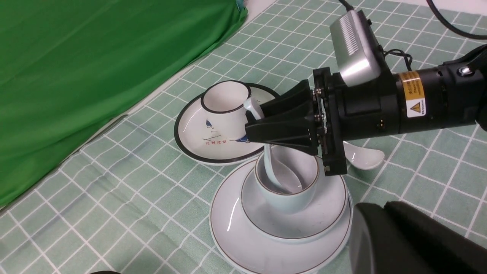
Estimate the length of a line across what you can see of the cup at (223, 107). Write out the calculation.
Real span ~ 8.3 cm
Edge pixels: (220, 134), (228, 80)
Span in pixels = sqrt((228 - 220)**2 + (134 - 80)**2) = 55 px
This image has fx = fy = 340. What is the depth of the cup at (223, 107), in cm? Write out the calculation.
Depth = focal length * real span / span in pixels = 340 * 8.3 / 55 = 51.3 cm
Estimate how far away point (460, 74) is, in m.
0.28
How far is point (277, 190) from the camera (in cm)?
39.3
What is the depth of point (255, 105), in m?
0.34
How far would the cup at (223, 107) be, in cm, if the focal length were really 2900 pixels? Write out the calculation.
Depth = focal length * real span / span in pixels = 2900 * 8.3 / 55 = 437.6 cm
